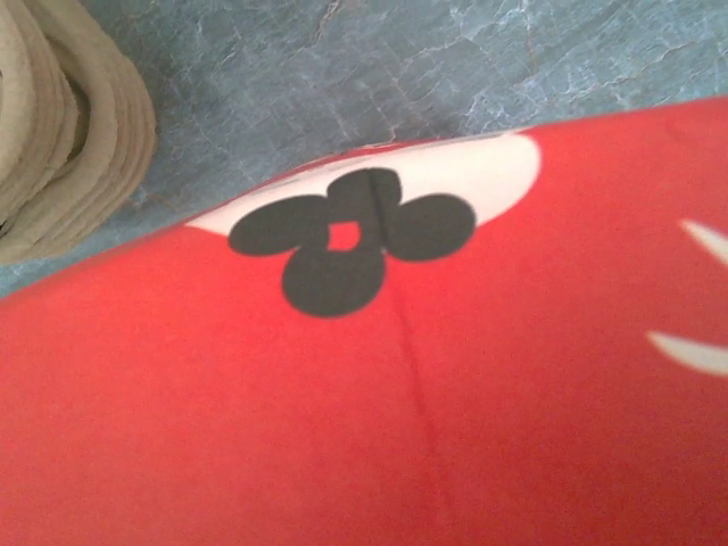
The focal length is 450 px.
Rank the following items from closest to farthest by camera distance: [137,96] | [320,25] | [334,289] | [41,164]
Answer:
[334,289], [41,164], [137,96], [320,25]

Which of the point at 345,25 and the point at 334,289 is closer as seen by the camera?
the point at 334,289

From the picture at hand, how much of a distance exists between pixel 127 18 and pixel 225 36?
0.162 ft

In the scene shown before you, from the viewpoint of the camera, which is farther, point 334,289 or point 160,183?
point 160,183

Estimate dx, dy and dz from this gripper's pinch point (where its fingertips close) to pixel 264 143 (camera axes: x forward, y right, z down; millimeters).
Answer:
(145, -51, -104)

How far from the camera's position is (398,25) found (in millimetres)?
225

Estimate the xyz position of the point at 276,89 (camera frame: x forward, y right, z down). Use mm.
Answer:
(232, -42, -96)

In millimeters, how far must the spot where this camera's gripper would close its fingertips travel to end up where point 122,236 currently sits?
213

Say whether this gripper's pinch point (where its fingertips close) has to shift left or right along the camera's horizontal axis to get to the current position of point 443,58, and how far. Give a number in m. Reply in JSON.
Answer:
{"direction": "right", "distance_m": 0.042}

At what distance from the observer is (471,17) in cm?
22.4

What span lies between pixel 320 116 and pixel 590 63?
0.143 meters

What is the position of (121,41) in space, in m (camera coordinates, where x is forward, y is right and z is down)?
(0.226, -0.121, -0.118)

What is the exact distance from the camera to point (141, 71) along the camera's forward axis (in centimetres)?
22.9

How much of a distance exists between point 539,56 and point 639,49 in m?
0.051

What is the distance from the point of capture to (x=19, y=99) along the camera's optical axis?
0.122 m

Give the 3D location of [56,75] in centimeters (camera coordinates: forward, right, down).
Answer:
(13.0, -8.9, -5.8)

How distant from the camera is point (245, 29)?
0.737ft

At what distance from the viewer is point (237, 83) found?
0.758 ft

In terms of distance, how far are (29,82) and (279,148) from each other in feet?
0.418

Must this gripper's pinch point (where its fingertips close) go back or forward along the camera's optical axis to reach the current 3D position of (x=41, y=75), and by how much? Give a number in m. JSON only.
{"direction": "forward", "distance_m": 0.031}

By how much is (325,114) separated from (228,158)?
58 millimetres

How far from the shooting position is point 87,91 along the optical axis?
154 mm

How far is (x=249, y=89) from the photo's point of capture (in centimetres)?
23.2

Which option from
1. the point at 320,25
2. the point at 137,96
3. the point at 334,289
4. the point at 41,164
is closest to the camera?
the point at 334,289

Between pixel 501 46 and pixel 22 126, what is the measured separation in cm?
21.0

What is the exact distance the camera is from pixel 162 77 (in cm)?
23.0

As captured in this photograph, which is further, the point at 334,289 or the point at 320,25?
the point at 320,25
